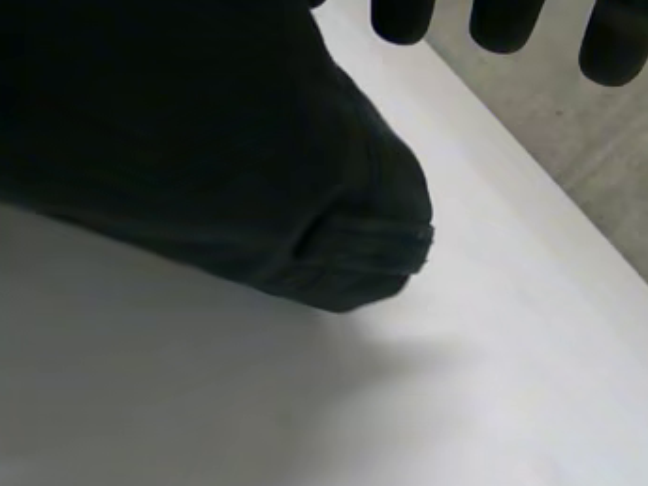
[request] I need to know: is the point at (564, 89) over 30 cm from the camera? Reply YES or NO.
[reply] YES
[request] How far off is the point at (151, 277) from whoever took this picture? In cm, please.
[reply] Approximately 31.0 cm.
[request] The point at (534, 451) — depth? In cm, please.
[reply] The camera is 36.6 cm from the point at (534, 451).
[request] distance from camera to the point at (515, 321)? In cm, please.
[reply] Looks like 43.1 cm.
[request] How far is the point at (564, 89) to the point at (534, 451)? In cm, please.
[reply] The distance is about 35.3 cm.
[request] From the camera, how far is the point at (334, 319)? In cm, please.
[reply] 35.2 cm, roughly.
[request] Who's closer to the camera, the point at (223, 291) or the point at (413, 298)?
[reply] Closer: the point at (223, 291)
